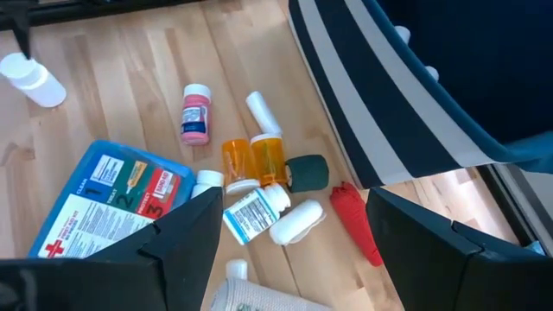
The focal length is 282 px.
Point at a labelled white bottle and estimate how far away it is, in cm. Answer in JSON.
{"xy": [255, 212], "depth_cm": 35.5}
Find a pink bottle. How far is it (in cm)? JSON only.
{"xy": [196, 113], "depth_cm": 38.4}
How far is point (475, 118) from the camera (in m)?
0.446
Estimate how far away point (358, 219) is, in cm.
38.2
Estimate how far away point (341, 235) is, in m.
0.400
